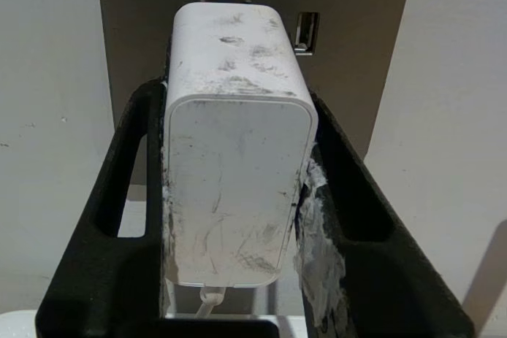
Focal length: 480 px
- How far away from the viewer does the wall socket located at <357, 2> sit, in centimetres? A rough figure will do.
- 13 centimetres
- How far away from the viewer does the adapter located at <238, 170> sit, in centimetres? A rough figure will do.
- 10 centimetres
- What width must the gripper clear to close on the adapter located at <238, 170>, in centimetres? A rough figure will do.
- 3 centimetres
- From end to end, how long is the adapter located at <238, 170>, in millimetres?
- 70 millimetres
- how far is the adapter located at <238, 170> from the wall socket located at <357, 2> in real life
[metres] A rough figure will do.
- 0.06 metres
